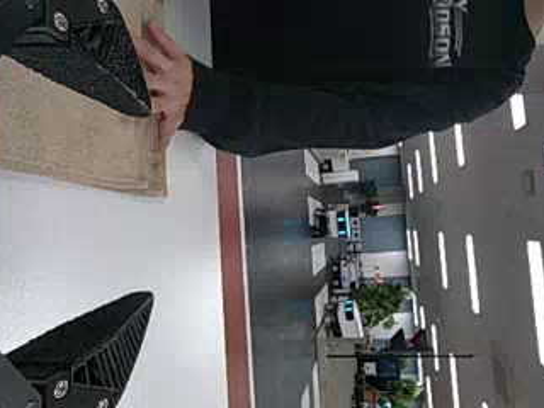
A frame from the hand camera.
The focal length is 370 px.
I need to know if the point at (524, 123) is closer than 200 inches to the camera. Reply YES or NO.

YES

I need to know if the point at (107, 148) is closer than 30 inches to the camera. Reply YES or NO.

YES

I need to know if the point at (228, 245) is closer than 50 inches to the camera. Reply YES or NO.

NO

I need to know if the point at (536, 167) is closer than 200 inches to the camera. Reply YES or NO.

YES

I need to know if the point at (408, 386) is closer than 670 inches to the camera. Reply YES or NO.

YES

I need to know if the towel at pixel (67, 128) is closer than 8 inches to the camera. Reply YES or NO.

NO

